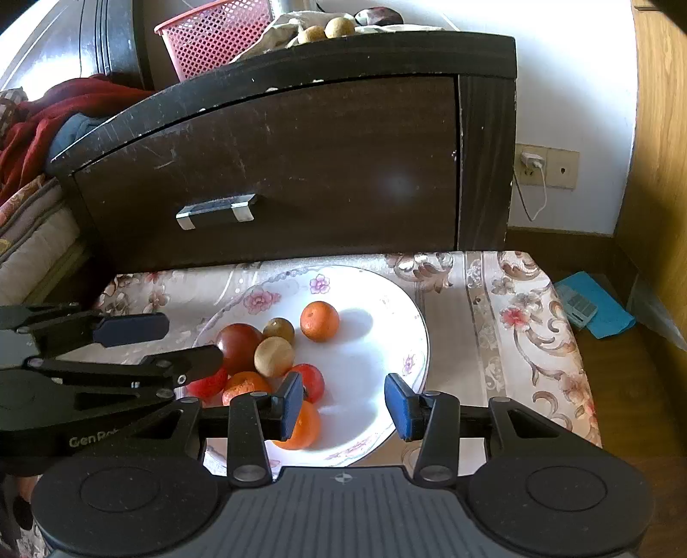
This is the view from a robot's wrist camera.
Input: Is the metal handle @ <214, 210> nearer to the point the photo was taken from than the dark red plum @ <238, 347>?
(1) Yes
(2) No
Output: 2
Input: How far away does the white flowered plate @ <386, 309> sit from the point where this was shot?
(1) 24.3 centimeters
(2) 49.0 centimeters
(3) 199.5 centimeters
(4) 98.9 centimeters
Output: 1
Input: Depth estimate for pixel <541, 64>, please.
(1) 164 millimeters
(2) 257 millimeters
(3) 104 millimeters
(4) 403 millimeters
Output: 4
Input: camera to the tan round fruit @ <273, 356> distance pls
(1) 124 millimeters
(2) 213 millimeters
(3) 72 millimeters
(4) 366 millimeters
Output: 2
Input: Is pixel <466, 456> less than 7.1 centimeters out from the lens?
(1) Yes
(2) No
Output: 2
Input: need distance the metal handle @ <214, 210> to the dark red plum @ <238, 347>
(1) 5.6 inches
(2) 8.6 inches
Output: 1
